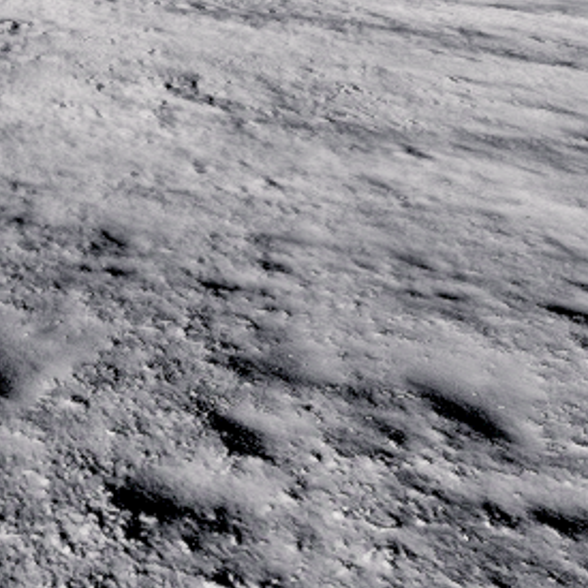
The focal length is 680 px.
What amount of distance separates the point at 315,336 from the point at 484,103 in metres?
16.1

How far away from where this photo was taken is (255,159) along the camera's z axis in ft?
47.9

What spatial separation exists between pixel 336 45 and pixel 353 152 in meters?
13.7

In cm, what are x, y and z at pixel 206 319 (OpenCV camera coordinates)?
(-96, 29, 733)

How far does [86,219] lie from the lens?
10442 millimetres

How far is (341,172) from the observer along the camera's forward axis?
1412cm

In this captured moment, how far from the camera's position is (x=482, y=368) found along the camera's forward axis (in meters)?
6.72

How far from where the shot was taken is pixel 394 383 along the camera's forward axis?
20.7 feet

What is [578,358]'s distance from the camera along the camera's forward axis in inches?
280

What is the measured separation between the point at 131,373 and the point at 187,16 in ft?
97.0

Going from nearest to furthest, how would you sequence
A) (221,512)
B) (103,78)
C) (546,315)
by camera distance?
(221,512) → (546,315) → (103,78)

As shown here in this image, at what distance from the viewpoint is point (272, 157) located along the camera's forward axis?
14856 mm

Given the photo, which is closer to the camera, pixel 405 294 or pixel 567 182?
pixel 405 294

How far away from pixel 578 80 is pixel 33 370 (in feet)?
79.1

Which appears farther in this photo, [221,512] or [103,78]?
[103,78]

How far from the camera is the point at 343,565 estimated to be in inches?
161

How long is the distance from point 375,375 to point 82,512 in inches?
122

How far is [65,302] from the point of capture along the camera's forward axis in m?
7.46

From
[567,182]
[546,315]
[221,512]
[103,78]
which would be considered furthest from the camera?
[103,78]

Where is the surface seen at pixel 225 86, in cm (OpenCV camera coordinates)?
(-213, -616, 2095)

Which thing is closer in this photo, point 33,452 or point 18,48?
point 33,452

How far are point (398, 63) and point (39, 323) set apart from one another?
21.4 metres

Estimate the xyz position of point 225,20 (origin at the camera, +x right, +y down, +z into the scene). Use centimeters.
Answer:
(-322, -1230, 3182)
